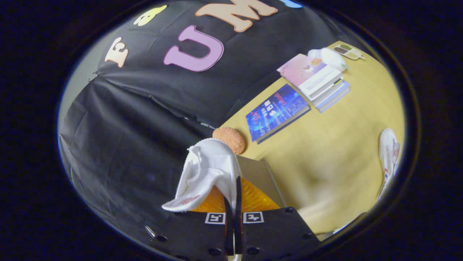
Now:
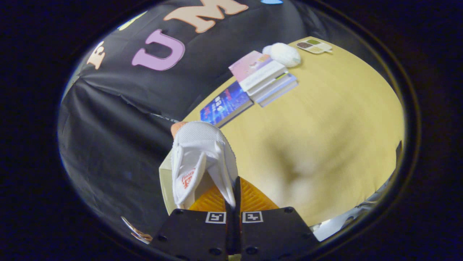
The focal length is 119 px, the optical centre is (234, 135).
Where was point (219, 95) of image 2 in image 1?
[268, 99]
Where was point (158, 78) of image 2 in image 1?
[195, 80]
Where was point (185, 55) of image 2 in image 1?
[224, 55]
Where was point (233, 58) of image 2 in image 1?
[275, 61]
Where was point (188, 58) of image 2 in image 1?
[227, 59]
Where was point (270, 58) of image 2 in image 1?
[323, 63]
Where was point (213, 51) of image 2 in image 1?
[255, 52]
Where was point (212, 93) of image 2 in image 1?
[256, 97]
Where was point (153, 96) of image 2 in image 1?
[189, 99]
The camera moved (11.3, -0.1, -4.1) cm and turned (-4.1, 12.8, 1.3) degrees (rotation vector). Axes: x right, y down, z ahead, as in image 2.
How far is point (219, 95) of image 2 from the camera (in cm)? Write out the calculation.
Match in image 1: (268, 99)
Lens distortion: too large to triangulate
Depth by eye ≈ 53.5 cm
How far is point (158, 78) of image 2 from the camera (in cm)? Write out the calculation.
Match in image 1: (195, 80)
Lens distortion: too large to triangulate
Depth by eye ≈ 57.3 cm
